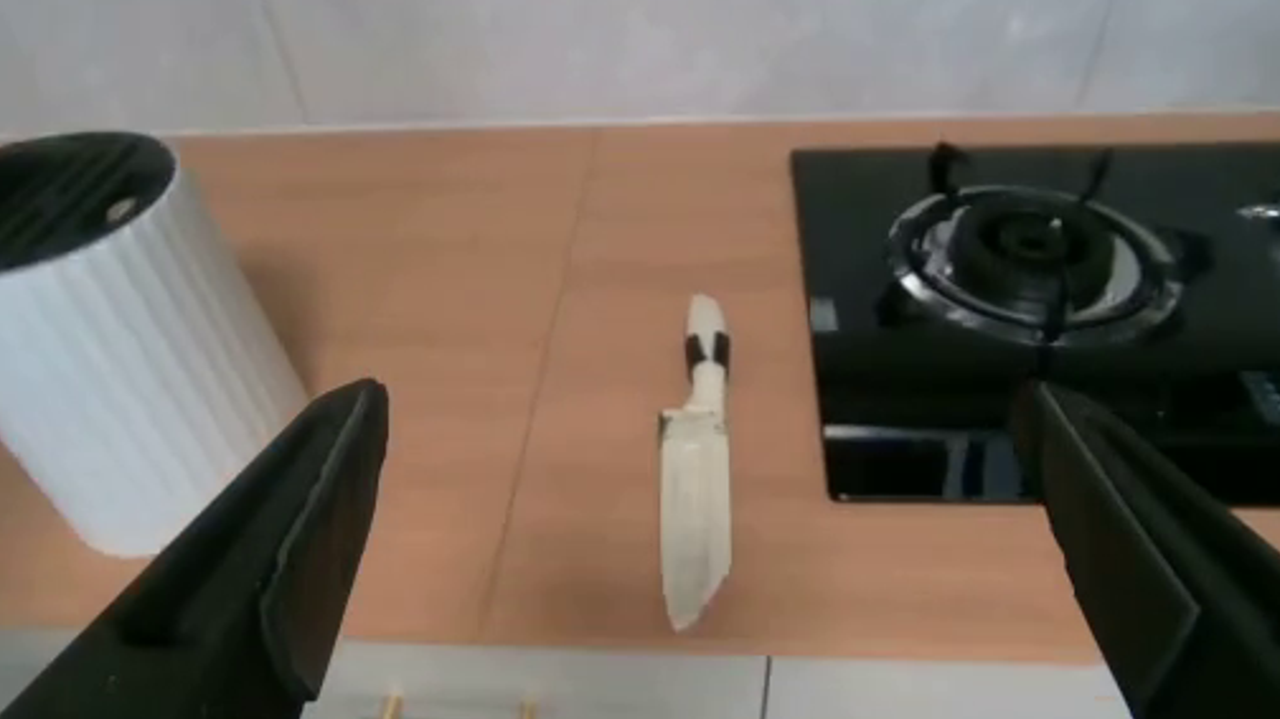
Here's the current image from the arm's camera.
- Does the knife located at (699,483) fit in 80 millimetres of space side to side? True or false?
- True
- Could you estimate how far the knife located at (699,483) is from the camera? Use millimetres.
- Approx. 450 millimetres
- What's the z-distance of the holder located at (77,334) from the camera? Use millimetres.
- Approx. 386 millimetres
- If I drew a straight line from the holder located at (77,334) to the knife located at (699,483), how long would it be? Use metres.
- Approx. 0.311 metres
